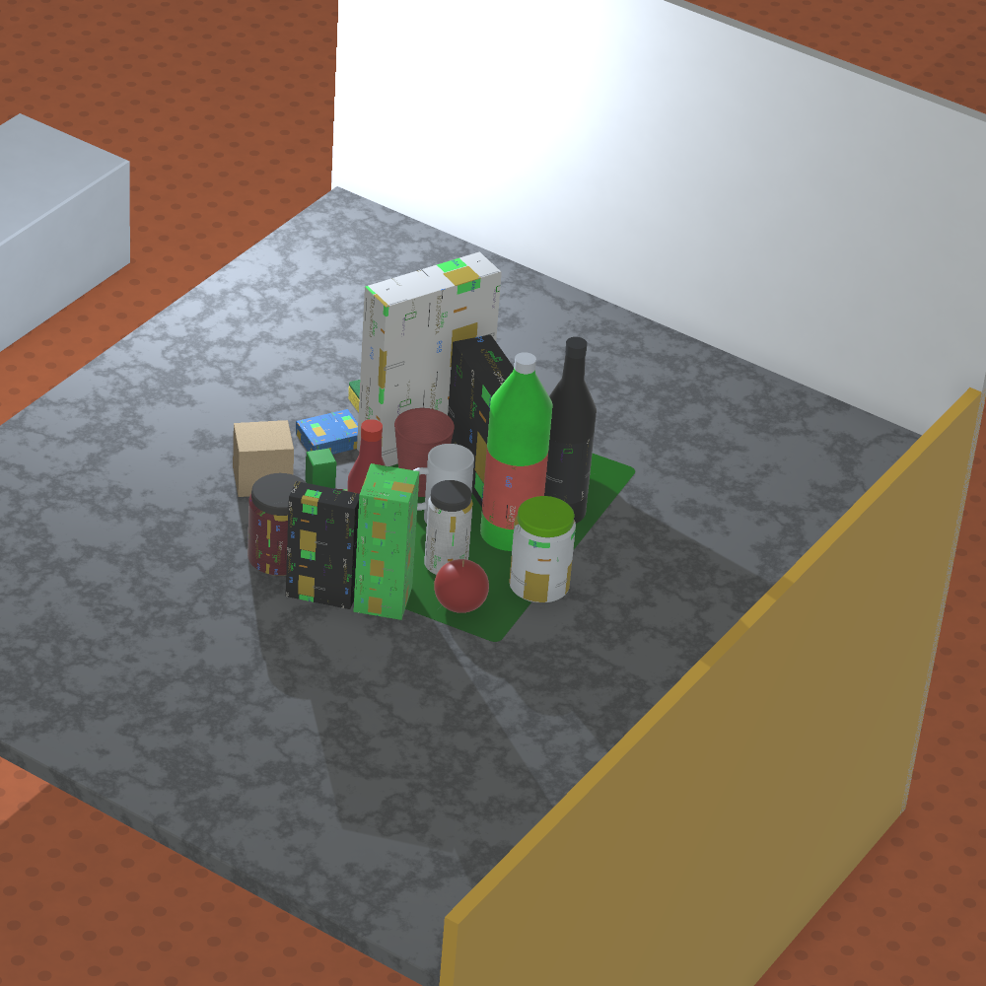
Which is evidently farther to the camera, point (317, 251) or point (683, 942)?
point (317, 251)

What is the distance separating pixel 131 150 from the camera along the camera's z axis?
6.896 meters

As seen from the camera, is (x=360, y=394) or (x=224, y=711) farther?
(x=360, y=394)

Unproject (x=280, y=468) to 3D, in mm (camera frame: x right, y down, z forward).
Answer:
(-310, -35, 4743)

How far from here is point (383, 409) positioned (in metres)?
4.767

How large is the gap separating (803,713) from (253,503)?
0.869 meters

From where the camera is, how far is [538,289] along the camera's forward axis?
17.190 ft

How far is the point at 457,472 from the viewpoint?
4664mm

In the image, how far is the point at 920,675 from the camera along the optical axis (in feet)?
17.063

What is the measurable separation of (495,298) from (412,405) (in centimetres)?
20.1

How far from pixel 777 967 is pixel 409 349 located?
1182 millimetres

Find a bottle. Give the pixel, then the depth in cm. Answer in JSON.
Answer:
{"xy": [571, 433], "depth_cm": 465.4}

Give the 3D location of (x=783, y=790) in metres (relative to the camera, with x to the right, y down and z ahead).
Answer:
(0.431, 0.441, 4.825)

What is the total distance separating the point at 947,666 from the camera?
18.809ft

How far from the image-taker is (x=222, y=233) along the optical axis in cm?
666.9

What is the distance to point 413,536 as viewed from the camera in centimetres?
454.7

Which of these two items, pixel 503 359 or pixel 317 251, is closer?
pixel 503 359

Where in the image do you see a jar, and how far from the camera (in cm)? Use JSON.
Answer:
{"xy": [269, 523], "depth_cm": 456.1}

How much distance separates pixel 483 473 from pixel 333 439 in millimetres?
252
